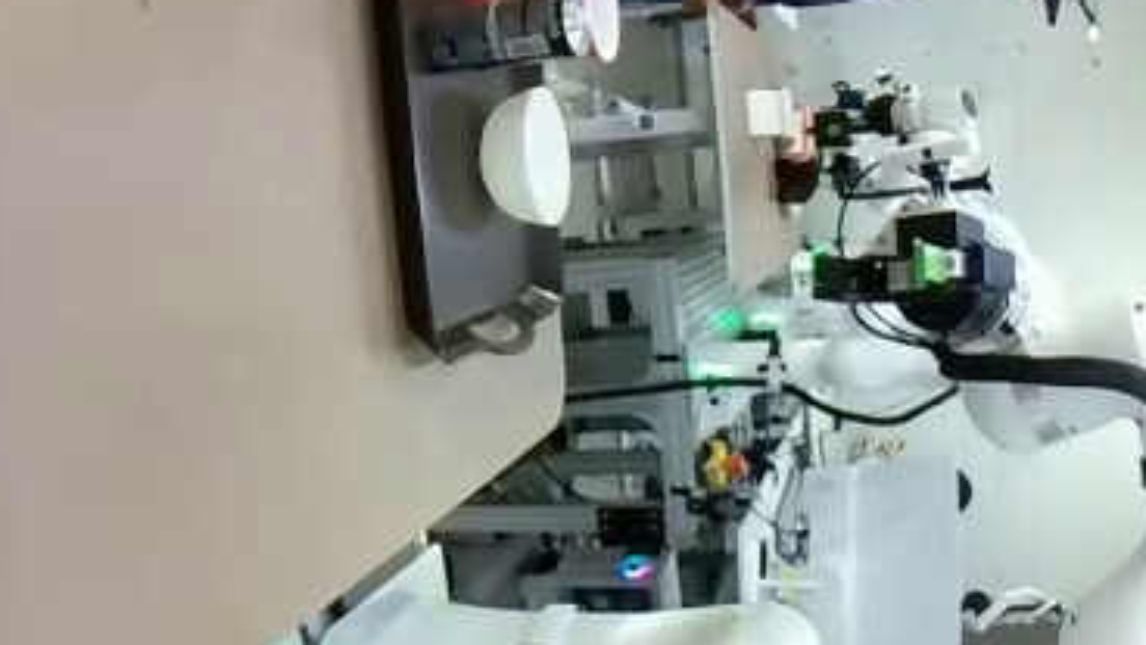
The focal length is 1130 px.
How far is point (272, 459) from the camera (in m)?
0.63
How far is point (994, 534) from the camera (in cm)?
401.0
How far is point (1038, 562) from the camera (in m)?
3.96
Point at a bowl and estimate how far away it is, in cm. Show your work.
Pixel: (527, 148)
Endpoints: (526, 88), (526, 222)
Apparent span = 222 − 88 = 134 px
Real span ≈ 10.7 cm
Distance from the camera = focal length × real span / apparent span = 1130 × 10.7 / 134 = 90.2 cm
